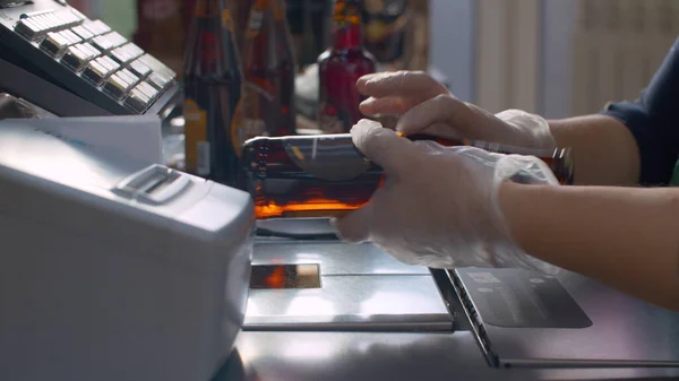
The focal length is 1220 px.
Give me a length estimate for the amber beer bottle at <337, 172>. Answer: Approximately 25.4 centimetres
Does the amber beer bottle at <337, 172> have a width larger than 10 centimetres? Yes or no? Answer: No
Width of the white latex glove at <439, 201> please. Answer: Approximately 9.1 centimetres
